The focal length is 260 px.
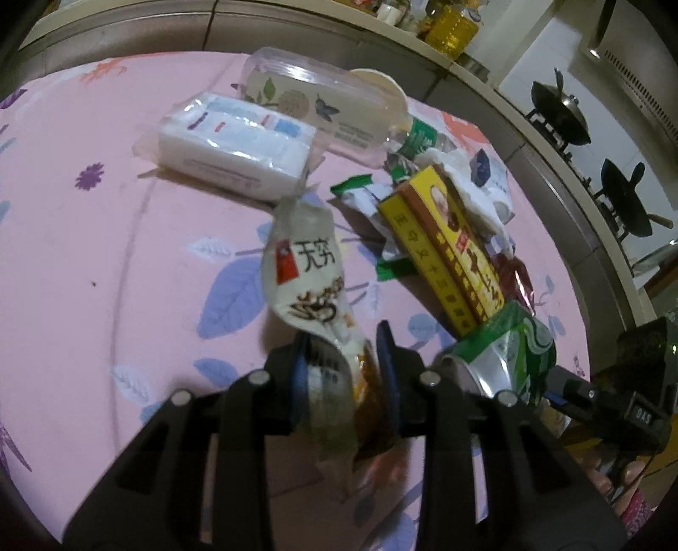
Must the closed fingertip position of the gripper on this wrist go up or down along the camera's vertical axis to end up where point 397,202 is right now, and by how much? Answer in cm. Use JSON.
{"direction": "up", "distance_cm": 7.1}

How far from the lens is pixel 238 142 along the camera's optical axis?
0.126m

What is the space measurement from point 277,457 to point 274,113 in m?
0.198

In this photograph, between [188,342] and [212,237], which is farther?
[212,237]

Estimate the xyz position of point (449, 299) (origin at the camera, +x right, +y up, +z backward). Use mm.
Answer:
(66, -19, -152)

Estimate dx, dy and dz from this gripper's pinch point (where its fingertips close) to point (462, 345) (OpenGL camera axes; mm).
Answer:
(71, -11, -10)

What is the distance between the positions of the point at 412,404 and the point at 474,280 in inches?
4.22

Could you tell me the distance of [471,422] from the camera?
6.2 centimetres

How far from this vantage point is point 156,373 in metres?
0.088

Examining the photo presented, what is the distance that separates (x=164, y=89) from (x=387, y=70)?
0.671 meters

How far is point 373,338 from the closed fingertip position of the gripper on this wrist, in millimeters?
22

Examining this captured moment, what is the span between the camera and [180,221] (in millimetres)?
125

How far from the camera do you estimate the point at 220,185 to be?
13.9cm

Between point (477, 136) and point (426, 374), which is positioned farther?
point (477, 136)

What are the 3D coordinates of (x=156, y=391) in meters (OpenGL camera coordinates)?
(-0.083, -0.055, -0.085)

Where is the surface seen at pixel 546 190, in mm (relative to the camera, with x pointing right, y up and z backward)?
(575, 221, -554)

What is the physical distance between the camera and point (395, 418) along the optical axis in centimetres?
6.8

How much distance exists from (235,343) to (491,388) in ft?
0.444

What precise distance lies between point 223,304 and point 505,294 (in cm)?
19.8

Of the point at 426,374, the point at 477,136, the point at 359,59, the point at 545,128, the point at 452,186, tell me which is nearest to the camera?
the point at 426,374

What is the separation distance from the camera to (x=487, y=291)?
160mm

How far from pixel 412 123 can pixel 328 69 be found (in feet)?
0.281

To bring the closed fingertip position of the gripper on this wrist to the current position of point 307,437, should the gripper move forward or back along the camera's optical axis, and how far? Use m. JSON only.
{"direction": "back", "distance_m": 0.026}

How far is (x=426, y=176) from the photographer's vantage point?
0.149m

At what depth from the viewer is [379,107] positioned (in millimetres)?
175

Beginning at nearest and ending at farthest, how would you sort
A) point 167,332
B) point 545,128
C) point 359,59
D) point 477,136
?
point 167,332
point 477,136
point 359,59
point 545,128

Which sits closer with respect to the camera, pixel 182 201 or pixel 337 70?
pixel 182 201
